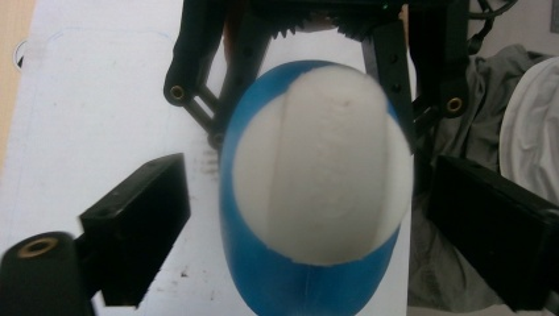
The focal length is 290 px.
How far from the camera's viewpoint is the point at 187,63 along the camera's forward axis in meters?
0.083

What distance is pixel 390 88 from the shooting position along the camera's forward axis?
0.083m

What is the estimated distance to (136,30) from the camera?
372mm

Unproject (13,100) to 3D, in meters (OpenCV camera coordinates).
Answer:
(-0.348, -0.075, 0.371)

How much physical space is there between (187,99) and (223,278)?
292 mm

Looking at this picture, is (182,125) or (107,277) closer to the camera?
(107,277)

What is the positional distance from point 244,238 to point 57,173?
384 mm

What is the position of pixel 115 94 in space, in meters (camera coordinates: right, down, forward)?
(-0.209, -0.082, 0.362)

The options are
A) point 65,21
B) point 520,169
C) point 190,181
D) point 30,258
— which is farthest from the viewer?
point 520,169

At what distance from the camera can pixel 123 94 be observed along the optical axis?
1.187 feet

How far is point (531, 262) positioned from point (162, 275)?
13.59 inches

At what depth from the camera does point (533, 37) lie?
1033 mm

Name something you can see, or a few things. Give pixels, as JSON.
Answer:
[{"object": "white cap", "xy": [323, 178]}]

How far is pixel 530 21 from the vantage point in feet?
3.417

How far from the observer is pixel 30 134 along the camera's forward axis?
35.9 centimetres

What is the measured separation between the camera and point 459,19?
7.5 cm

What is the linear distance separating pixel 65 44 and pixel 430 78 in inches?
17.81

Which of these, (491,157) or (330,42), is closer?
(330,42)
